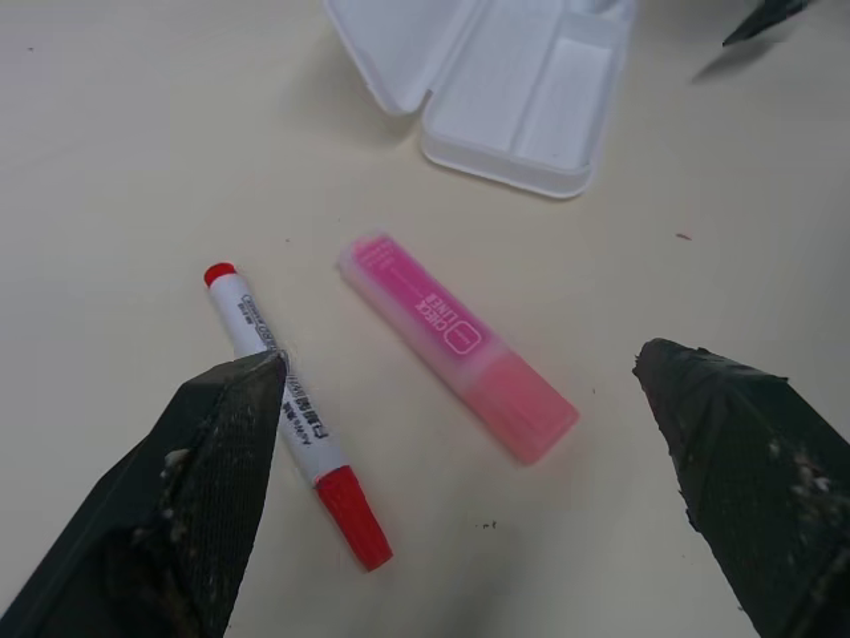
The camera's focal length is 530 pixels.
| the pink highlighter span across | 2.4 centimetres. |
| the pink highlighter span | 10.7 centimetres. |
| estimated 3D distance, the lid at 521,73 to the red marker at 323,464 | 22.5 centimetres. |
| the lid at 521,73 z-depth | 27.7 centimetres. |
